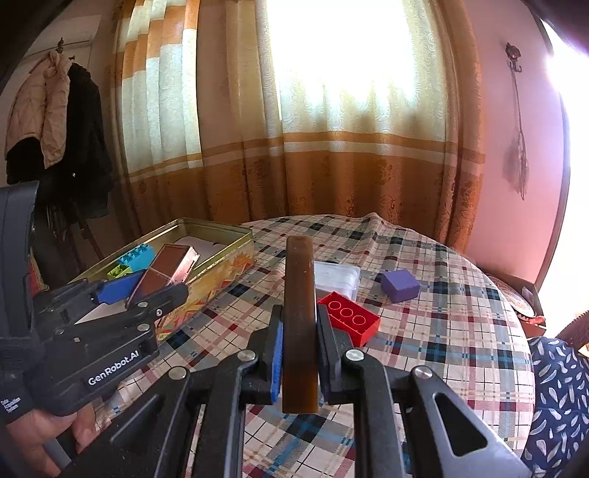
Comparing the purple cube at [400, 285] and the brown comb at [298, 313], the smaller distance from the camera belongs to the brown comb.
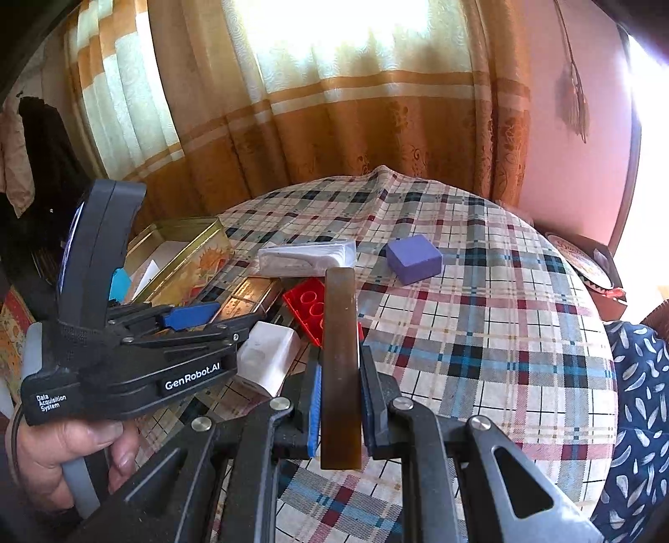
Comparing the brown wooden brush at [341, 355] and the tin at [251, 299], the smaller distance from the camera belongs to the brown wooden brush.
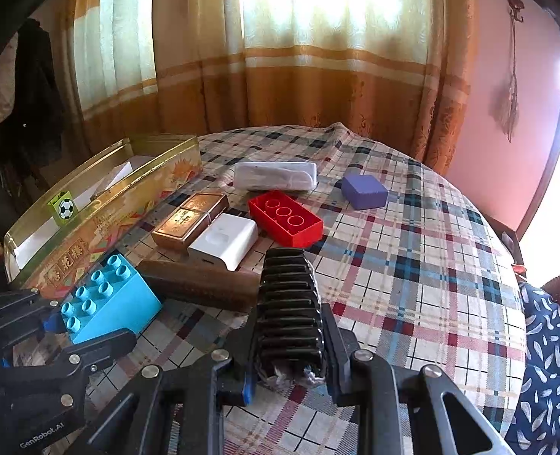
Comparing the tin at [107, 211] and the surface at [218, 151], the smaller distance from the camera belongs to the tin at [107, 211].
